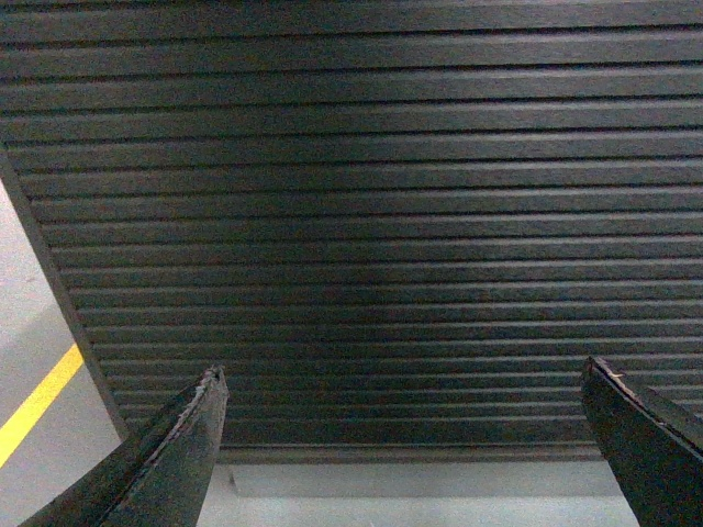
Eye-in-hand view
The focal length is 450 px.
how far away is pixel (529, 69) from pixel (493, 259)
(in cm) About 15.2 cm.
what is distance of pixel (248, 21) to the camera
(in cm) About 29.5 cm.
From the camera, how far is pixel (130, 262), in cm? About 39.1 cm.
